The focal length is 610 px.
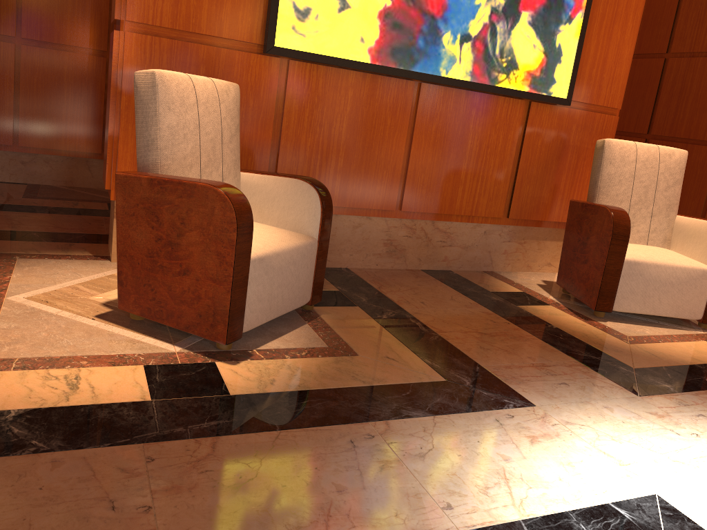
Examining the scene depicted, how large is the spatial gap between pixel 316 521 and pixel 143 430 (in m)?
0.56

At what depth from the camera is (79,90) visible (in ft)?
15.6

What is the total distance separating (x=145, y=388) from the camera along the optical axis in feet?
6.14

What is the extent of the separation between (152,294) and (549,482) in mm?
1492

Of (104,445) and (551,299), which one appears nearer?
(104,445)

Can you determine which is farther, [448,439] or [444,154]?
[444,154]

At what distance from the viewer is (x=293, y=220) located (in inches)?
106

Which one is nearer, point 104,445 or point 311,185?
point 104,445

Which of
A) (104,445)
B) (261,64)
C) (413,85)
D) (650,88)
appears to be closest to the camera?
(104,445)

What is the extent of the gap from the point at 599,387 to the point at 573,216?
152 cm

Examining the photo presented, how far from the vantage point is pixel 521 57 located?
3.65 m

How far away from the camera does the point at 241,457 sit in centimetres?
159

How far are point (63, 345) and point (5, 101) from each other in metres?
3.28

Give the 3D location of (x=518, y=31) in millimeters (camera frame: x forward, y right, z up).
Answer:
(3593, 967, 1229)

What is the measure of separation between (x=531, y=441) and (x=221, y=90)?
71.7 inches

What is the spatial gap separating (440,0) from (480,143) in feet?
2.90

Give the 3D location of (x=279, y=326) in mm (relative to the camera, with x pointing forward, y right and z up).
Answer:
(2551, -307, -357)

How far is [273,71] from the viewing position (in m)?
3.14

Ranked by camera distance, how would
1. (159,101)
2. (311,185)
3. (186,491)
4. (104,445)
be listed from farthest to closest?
1. (311,185)
2. (159,101)
3. (104,445)
4. (186,491)

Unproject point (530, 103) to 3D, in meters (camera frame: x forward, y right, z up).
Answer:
(3.88, 1.12, 0.87)

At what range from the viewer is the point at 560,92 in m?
3.83

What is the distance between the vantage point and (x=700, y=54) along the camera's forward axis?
576 cm

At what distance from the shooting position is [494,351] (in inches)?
103
